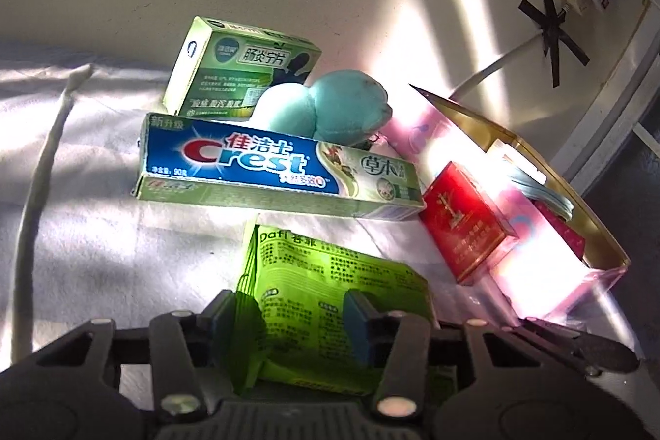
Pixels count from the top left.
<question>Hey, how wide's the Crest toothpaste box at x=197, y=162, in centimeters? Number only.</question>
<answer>4.5</answer>
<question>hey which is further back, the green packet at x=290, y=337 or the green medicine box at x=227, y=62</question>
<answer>green medicine box</answer>
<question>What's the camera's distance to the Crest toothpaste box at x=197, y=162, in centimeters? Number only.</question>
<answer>18.5</answer>
